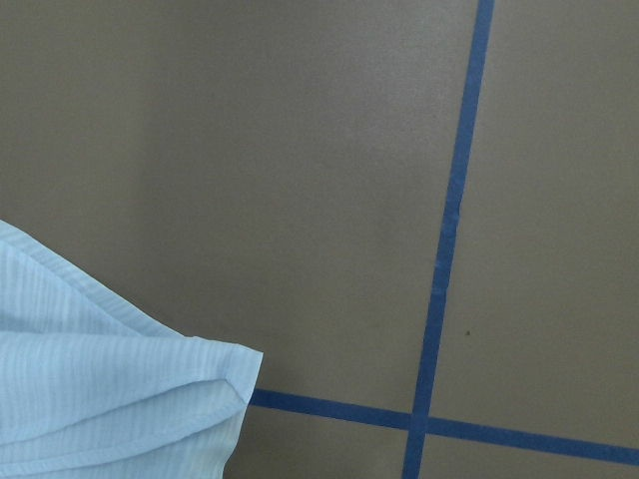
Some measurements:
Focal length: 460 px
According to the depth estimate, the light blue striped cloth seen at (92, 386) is 26.3 cm from the camera.
